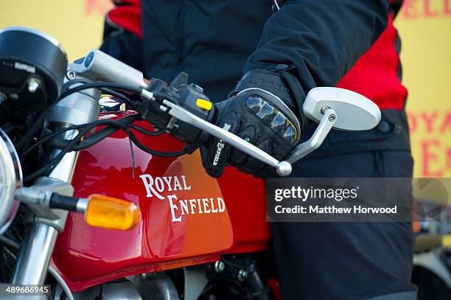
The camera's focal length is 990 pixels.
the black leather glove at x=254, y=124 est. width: 0.4 feet
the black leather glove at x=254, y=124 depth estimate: 4.5 feet
